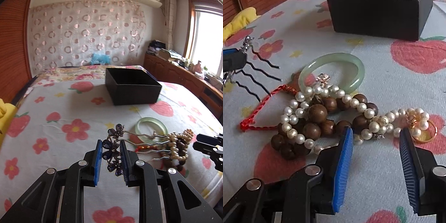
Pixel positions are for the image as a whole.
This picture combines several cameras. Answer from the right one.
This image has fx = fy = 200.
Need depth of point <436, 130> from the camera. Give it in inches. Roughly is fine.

Approximately 5 in.

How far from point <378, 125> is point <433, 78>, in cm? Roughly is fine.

~9 cm

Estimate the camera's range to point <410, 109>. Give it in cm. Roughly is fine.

Estimated at 15 cm.

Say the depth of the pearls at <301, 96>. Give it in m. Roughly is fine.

Maybe 0.17 m.

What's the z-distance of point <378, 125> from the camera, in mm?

138 mm, roughly.

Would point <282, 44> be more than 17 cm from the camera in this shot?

yes

